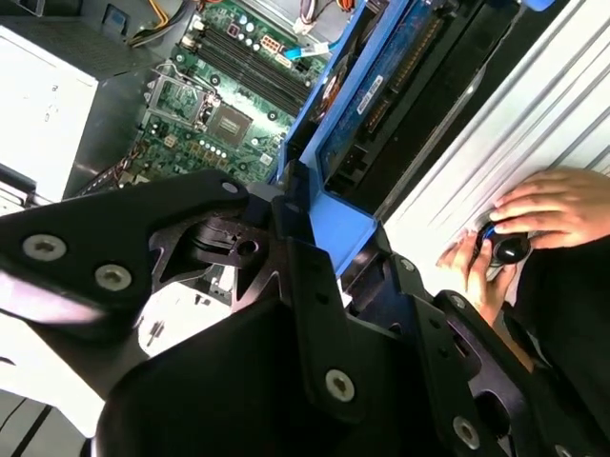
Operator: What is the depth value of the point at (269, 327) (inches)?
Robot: 3.1 inches
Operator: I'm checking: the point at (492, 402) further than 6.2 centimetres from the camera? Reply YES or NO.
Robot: YES
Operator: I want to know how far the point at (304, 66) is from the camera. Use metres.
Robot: 0.404 metres
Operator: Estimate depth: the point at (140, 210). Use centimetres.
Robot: 8.5 centimetres
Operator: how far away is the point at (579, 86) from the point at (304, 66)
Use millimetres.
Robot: 320 millimetres
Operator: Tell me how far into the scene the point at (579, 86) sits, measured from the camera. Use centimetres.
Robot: 43.1 centimetres
